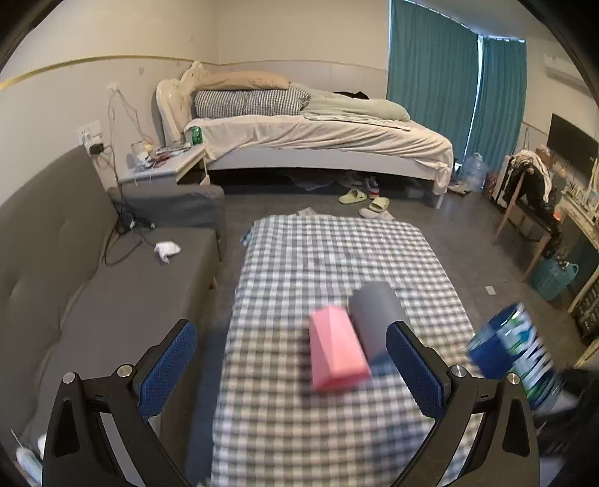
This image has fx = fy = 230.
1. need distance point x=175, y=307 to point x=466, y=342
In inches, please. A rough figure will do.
26 inches.
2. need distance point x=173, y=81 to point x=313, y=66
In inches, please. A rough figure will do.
70 inches.
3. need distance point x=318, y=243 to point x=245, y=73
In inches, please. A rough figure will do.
65 inches.
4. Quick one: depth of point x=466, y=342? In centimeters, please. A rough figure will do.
27 centimeters.
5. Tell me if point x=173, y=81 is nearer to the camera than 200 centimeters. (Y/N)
Y.
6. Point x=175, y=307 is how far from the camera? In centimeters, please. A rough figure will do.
57 centimeters.
